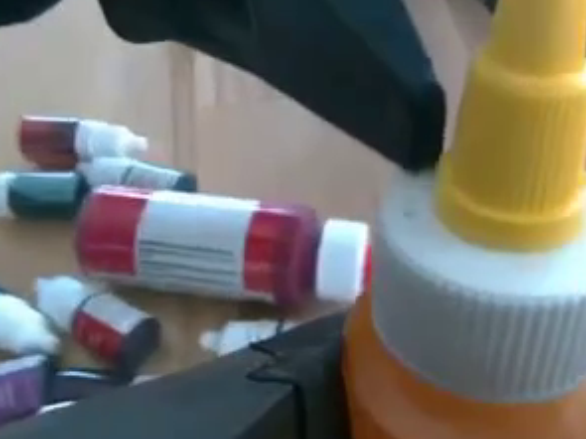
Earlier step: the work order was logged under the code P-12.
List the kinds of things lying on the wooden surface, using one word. Bottles
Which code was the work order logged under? The work order was logged under the code P-12.
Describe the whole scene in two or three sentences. A close-up view shows black gripper fingers beside an orange container with a ribbed white collar and a yellow nozzle. Behind it, a red bottle with a white label and white cap lies on its side on a wooden surface. Several smaller bottles in dark and reddish colours are scattered around it.
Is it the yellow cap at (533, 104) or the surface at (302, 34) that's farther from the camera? surface at (302, 34)
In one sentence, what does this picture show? A black gripper is next to an orange bottle with a yellow tip, with more small bottles lying on a wooden surface behind it.
